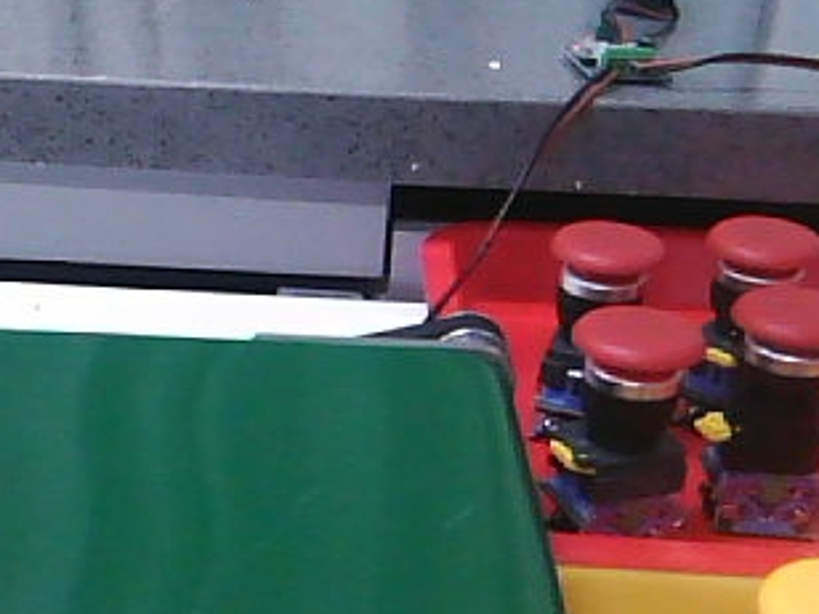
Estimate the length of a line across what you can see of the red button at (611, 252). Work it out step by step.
Real span ≈ 3.6 cm
Edges: (551, 252), (663, 252)
Span in pixels = 663 - 551 = 112 px
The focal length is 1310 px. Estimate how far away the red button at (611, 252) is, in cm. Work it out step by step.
Distance = focal length · real span / span in pixels = 1310 · 3.6 / 112 = 42.1 cm
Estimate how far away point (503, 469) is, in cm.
33.7
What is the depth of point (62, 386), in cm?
37.0
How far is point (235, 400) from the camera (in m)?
0.366
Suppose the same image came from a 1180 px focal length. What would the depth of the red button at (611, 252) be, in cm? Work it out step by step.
Distance = focal length · real span / span in pixels = 1180 · 3.6 / 112 = 37.9 cm
